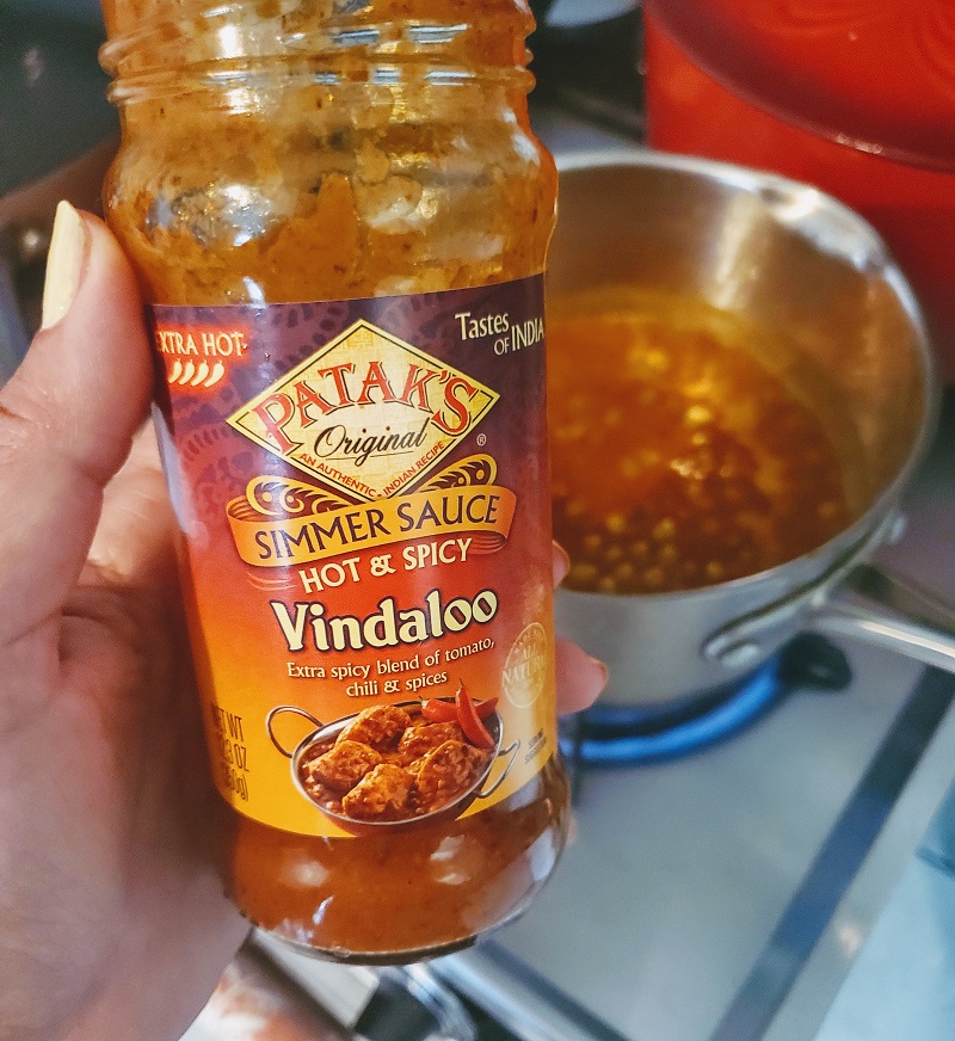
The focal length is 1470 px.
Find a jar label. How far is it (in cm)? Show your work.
Position in the image: (367, 548)
Edges: (347, 305), (386, 820)
Size in pixels = √((386 − 347)² + (820 − 305)²) = 516 px
Physical size ≈ 10.8 cm
Distance = focal length × physical size ÷ size in pixels = 1470 × 10.8 ÷ 516 = 30.8 cm
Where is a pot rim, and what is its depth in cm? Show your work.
Position in the image: (873, 262)
Edges: (747, 168), (837, 559)
Size in pixels = √((837 − 747)² + (559 − 168)²) = 401 px
Physical size ≈ 12.6 cm
Distance = focal length × physical size ÷ size in pixels = 1470 × 12.6 ÷ 401 = 46.2 cm
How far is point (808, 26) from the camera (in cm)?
45.6
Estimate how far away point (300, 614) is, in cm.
30.5
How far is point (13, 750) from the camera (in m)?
0.326
